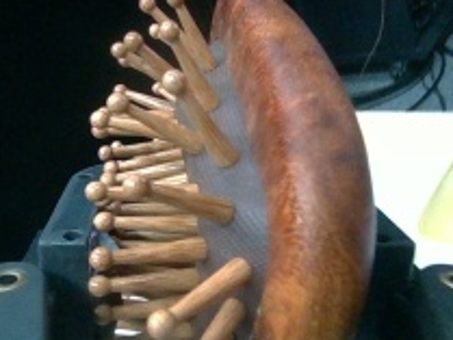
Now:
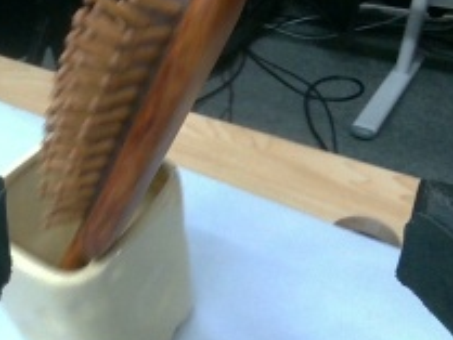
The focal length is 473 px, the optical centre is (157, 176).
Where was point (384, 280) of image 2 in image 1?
out of view
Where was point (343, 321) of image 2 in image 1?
out of view
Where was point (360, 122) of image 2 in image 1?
out of view
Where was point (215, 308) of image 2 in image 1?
out of view
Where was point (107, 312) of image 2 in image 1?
out of view
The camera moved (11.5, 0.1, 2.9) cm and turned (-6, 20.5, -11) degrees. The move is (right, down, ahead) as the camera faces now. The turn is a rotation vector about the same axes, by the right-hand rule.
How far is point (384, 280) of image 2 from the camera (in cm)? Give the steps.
Match in image 1: out of view, so can't triangulate
Estimated depth ≈ 29.0 cm
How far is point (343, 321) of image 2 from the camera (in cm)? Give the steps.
Match in image 1: out of view, so can't triangulate
Estimated depth ≈ 27.3 cm
